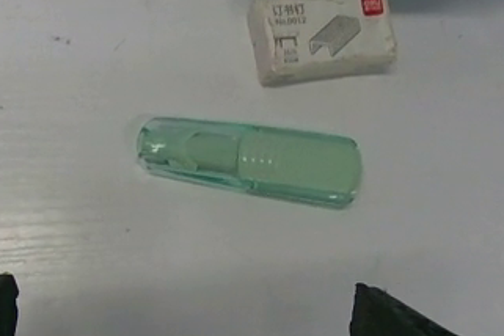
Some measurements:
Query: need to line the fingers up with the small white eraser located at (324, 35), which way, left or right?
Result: Right!
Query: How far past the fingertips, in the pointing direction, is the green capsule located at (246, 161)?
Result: That'd be 8.0 cm.
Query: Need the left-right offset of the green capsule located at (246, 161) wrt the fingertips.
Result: For the green capsule located at (246, 161): 2.1 cm to the right.
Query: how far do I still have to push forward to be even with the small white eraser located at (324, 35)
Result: Estimated 12.3 cm.
